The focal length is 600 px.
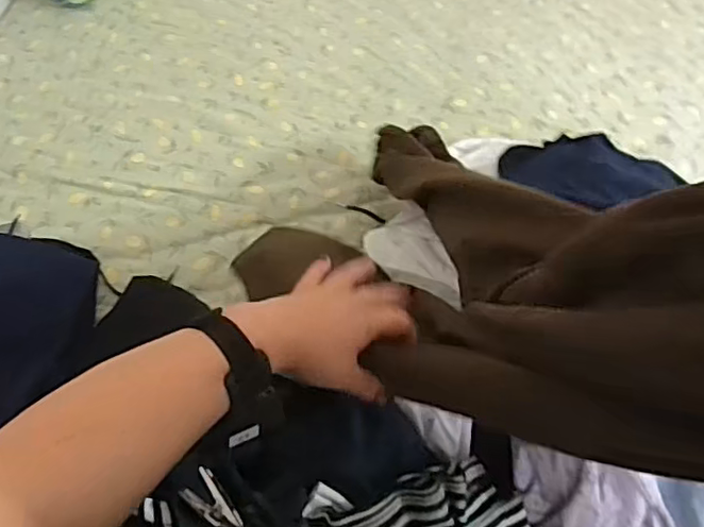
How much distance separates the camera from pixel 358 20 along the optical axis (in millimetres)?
1155

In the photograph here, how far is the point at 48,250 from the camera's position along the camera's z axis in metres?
0.708

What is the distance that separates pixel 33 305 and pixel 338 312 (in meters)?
0.432

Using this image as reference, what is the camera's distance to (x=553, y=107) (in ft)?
3.673

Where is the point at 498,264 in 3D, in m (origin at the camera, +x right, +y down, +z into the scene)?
(0.129, -0.004, 0.586)

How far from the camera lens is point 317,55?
1092 millimetres

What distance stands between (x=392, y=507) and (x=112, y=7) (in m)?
0.979

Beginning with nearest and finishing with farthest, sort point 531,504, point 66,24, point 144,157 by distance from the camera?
point 531,504 → point 144,157 → point 66,24

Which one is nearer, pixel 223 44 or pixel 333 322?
pixel 333 322

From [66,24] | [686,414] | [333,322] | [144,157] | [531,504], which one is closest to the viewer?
[686,414]

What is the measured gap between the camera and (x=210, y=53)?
1051 mm

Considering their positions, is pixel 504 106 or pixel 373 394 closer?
pixel 373 394

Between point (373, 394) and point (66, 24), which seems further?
point (66, 24)

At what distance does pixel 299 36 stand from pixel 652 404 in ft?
3.121

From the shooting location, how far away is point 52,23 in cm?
103.1

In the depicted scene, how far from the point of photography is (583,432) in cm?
38.8

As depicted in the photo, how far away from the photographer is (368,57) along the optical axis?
44.13 inches

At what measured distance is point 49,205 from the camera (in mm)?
862

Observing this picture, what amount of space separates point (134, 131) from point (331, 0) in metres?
0.505

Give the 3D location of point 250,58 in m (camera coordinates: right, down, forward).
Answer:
(-0.188, -0.381, 1.059)

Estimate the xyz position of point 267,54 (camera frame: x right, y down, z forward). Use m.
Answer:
(-0.158, -0.392, 1.069)

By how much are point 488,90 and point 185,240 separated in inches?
24.33

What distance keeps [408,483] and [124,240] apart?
50.3 centimetres
